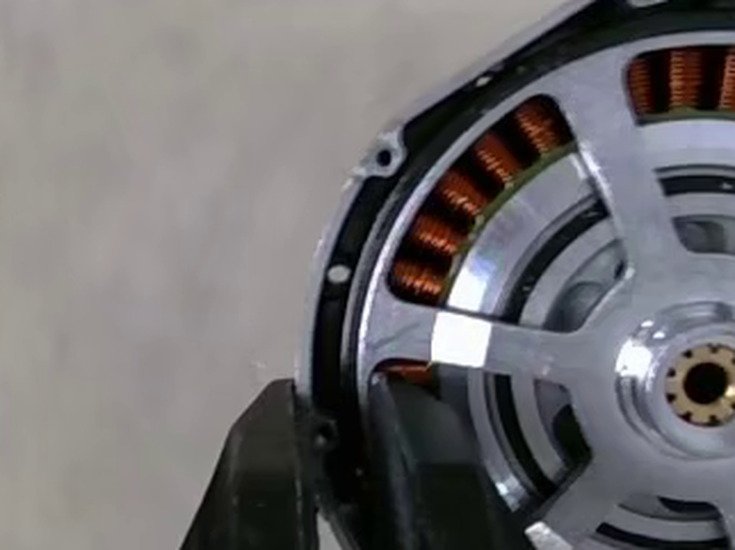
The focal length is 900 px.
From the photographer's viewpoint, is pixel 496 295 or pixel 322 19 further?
pixel 322 19

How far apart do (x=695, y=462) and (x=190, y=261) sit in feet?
0.325

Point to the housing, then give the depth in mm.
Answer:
[658,343], 94 mm

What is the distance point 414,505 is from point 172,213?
0.104 meters

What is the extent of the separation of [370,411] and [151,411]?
0.084m

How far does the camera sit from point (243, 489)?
75 mm

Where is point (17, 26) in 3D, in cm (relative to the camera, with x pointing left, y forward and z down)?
(7.0, 17.2, -5.0)

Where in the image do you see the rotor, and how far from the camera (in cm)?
(706, 382), 9.6 cm

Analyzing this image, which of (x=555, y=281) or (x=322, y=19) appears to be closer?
(x=555, y=281)

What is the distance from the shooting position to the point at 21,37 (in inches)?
6.77

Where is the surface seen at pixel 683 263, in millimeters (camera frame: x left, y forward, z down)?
(-31, 94, -1)

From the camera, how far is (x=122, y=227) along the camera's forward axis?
168 mm

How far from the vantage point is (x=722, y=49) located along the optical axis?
0.316 ft

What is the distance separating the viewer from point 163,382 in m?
0.167

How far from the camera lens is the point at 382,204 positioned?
0.324 ft

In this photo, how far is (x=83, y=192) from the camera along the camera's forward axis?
0.558 ft

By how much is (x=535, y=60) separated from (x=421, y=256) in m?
0.024

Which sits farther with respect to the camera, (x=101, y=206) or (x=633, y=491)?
(x=101, y=206)

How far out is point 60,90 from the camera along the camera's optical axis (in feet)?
0.560
